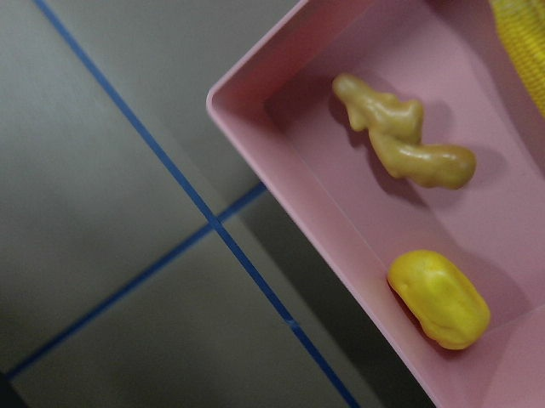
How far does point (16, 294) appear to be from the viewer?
50.6cm

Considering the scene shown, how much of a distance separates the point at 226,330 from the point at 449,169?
0.284 meters

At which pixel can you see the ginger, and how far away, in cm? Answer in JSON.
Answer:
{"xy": [404, 145], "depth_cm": 32.6}

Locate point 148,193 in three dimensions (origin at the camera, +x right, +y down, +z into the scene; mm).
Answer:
(-134, -14, 426)

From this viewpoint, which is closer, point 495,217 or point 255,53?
point 255,53

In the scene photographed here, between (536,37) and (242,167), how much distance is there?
9.99 inches

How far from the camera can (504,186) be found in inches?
13.23

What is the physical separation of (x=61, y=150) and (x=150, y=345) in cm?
24.7

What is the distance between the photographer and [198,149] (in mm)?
400

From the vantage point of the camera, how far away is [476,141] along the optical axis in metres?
0.334

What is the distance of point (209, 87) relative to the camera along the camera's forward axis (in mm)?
383

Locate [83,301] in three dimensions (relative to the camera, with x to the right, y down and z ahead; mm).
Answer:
(-231, 116, 482)

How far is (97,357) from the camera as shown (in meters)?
0.496

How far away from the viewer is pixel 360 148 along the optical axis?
357 millimetres

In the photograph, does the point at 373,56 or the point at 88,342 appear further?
the point at 88,342

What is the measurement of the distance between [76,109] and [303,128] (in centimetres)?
24.9

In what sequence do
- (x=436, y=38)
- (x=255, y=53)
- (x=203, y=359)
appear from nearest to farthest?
(x=255, y=53) < (x=436, y=38) < (x=203, y=359)

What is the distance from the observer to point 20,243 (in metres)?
0.485
